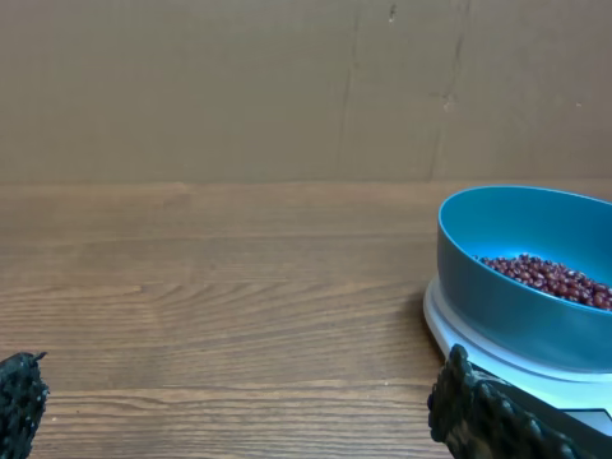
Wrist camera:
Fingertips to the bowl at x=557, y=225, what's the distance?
36.4cm
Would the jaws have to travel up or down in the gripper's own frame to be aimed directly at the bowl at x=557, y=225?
down
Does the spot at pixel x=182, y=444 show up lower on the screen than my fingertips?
yes
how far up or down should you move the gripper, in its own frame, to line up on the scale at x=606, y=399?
down 14.2cm
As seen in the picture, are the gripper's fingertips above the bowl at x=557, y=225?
no
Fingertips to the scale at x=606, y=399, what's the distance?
29.7cm
